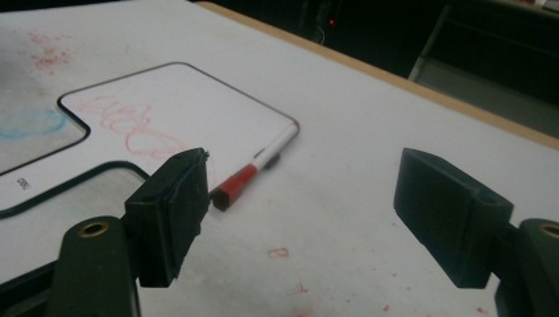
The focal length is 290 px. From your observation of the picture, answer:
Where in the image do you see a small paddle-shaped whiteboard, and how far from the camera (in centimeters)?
[178,105], 30.6 centimeters

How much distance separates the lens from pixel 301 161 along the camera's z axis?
0.274 metres

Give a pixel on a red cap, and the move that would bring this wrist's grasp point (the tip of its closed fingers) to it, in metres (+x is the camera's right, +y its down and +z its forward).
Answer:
[252,172], offset (-0.031, 0.005, 0.130)

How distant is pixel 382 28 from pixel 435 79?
16.86 inches

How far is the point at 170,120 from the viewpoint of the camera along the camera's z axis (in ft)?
0.929

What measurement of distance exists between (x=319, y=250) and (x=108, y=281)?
6.78 inches

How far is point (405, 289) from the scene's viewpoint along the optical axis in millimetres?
192

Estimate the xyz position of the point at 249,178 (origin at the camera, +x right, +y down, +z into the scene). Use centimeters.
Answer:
(-2.4, 1.7, 23.8)

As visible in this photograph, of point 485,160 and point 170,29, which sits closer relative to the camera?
point 485,160

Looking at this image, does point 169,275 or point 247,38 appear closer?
point 169,275

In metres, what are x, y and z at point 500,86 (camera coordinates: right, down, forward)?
(1.095, -0.355, 1.407)

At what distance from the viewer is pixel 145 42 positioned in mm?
419

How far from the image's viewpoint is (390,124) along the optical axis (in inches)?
13.89

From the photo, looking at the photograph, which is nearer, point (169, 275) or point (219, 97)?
point (169, 275)

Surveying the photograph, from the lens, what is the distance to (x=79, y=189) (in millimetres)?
209

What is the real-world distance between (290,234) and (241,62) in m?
0.293

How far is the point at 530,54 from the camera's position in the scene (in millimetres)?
1300

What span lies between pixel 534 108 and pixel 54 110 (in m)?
1.802

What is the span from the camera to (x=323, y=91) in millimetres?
391
